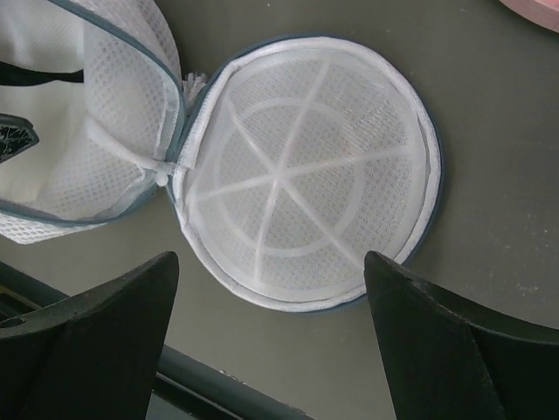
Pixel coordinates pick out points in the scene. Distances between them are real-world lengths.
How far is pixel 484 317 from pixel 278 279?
134 millimetres

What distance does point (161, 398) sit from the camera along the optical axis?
0.853 ft

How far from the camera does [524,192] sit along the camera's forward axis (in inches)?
6.30

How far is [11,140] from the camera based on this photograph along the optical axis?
0.496ft

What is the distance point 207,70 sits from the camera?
231mm

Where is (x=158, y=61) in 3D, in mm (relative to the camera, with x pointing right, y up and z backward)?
(-67, 83, -188)

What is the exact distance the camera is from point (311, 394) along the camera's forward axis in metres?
0.210

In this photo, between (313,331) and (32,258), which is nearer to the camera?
(313,331)

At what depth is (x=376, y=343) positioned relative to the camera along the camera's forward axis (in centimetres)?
19.3

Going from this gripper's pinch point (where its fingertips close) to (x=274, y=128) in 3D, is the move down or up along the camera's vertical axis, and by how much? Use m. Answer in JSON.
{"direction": "up", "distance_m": 0.070}

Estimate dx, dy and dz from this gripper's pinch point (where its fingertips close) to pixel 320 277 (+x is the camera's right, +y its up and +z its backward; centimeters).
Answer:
(2.7, -1.6, -4.3)

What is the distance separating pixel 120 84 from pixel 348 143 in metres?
0.132

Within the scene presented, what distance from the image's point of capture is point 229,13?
222mm

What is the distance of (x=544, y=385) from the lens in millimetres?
53

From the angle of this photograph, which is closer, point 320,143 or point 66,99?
point 320,143

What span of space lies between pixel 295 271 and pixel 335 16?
147mm

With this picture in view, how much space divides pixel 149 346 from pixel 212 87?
16.1cm

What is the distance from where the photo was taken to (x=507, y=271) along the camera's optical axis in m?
0.164

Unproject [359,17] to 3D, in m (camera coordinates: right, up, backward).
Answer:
(0.044, 0.108, -0.187)

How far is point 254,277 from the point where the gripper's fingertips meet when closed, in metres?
0.066

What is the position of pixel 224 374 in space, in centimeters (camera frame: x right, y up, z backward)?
(-3.8, -11.2, -23.6)

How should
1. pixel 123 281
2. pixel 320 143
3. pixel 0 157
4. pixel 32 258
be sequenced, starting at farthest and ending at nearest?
pixel 32 258 > pixel 320 143 > pixel 0 157 > pixel 123 281

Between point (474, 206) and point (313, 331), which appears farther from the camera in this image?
point (313, 331)

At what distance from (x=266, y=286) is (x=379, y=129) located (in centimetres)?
11.1

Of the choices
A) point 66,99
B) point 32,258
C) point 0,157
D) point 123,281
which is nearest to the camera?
point 123,281

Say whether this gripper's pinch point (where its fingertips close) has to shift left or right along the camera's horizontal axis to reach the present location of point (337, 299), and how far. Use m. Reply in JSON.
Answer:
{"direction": "right", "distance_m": 0.036}

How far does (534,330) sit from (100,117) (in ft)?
0.686
